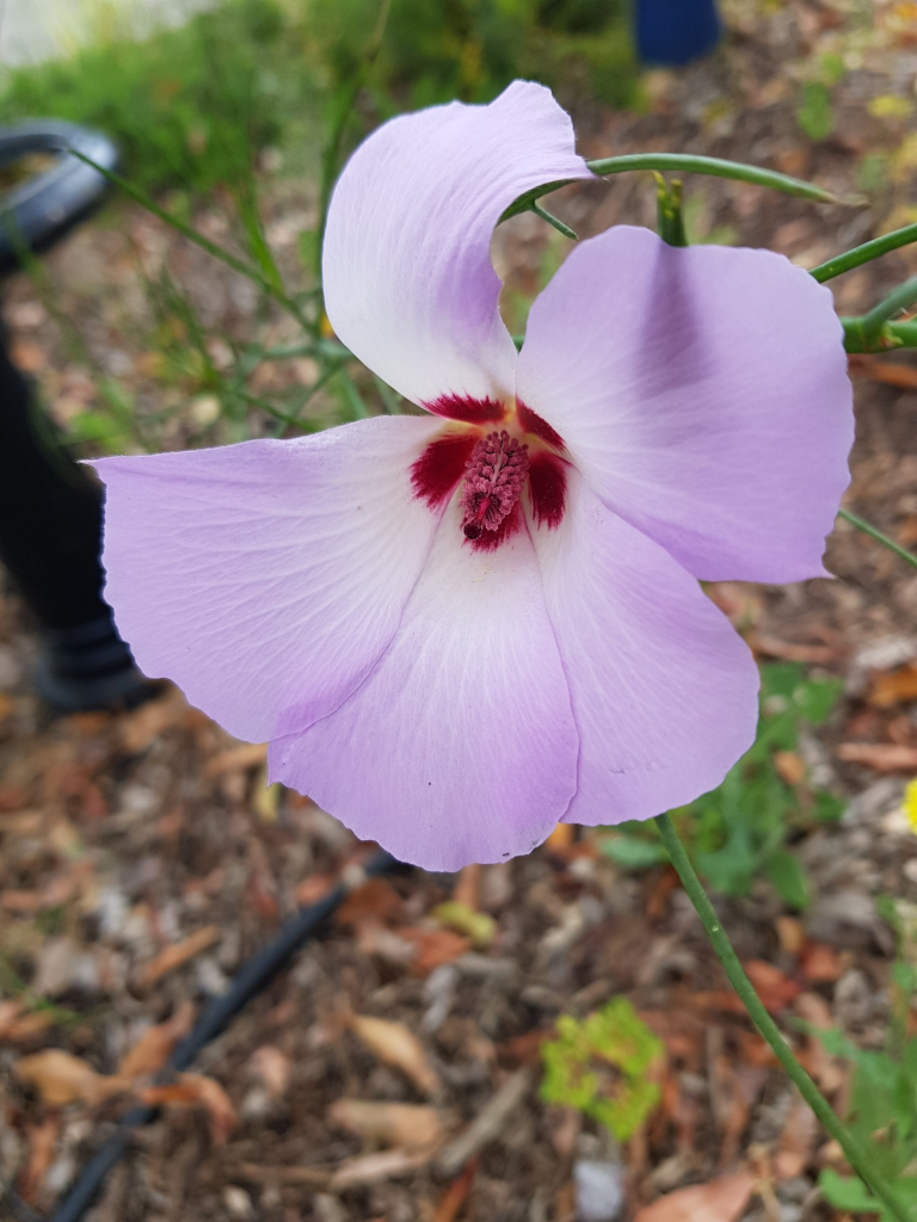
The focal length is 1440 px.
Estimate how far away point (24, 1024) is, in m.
0.452
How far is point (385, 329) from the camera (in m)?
0.189
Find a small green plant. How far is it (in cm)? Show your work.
Pixel: (751, 800)
Edge pixels: (702, 872), (836, 679)
Apparent size = √((836 - 702)² + (872 - 679)²) = 235 px
Real size ≈ 6.4 cm
Depth = focal length · real size / apparent size = 1440 · 6.4 / 235 = 39.2 cm
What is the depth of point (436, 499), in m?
0.221
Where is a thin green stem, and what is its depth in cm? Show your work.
Pixel: (685, 167)
Edge pixels: (505, 209), (857, 197)
Apparent size = √((857 - 505)² + (209 - 197)²) = 352 px
Real size ≈ 4.5 cm
Depth = focal length · real size / apparent size = 1440 · 4.5 / 352 = 18.4 cm
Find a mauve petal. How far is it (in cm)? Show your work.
Pixel: (453, 717)
Edge pixels: (398, 853), (525, 535)
Apparent size = √((525 - 398)² + (853 - 535)²) = 342 px
Real size ≈ 4.7 cm
Depth = focal length · real size / apparent size = 1440 · 4.7 / 342 = 19.8 cm
